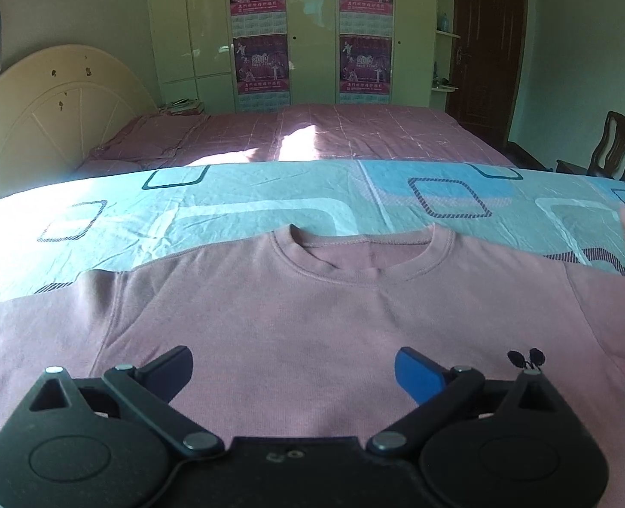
camera range to point (225, 341) (m) ... 0.247
nearest pick (point (311, 409), point (392, 188)) ... point (311, 409)
depth order point (386, 280) vs point (181, 213) - farther ... point (181, 213)
depth at point (378, 296) (m) ... 0.283
point-to-point distance point (378, 296)–point (181, 213) (m) ... 0.277
measured depth of point (421, 335) (m) ... 0.248
